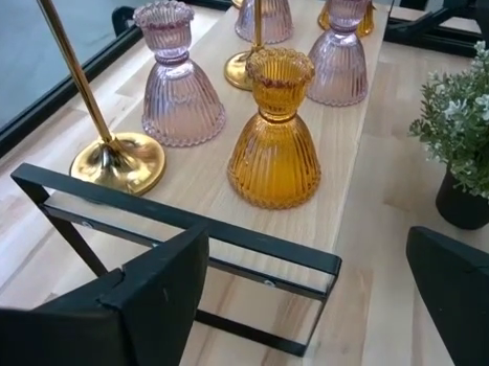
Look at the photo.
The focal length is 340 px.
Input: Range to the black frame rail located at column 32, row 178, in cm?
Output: Maybe 20.8 centimetres.
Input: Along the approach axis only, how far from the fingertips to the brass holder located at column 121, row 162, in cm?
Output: Something like 13.2 centimetres.
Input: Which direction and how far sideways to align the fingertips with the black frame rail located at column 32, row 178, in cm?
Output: 16.3 centimetres to the left to line up with the black frame rail located at column 32, row 178.
